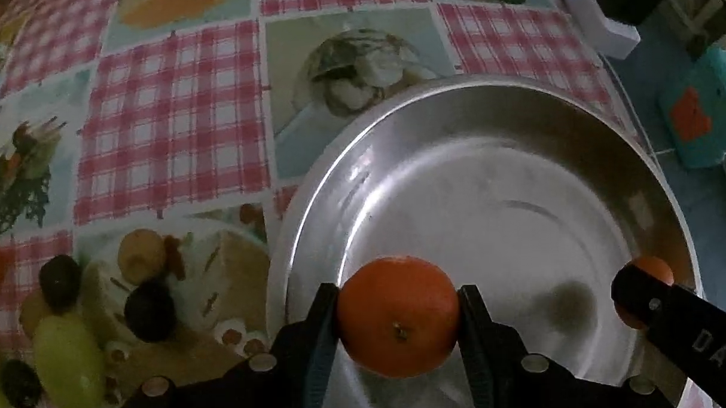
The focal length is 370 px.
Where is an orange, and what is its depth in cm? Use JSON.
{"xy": [399, 308], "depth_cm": 9.7}
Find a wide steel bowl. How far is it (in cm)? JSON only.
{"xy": [502, 181], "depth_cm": 20.0}
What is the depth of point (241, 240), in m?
0.167
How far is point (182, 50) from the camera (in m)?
0.199
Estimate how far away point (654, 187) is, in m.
0.186
